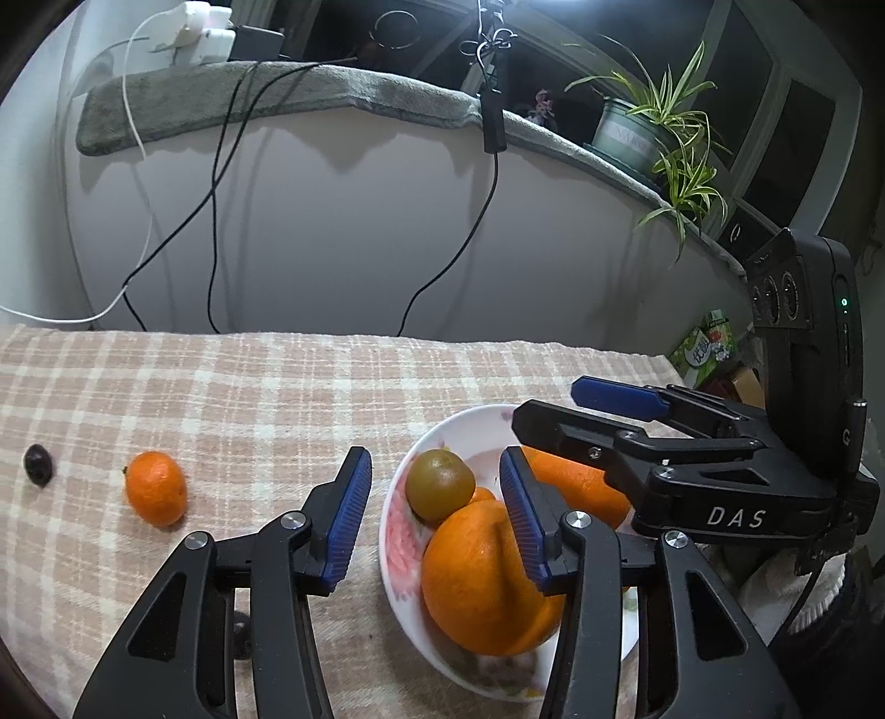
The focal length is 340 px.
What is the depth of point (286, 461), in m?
0.175
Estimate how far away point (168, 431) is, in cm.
15.4
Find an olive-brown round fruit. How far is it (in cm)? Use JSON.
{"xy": [441, 485], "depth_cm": 14.4}
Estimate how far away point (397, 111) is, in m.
0.250
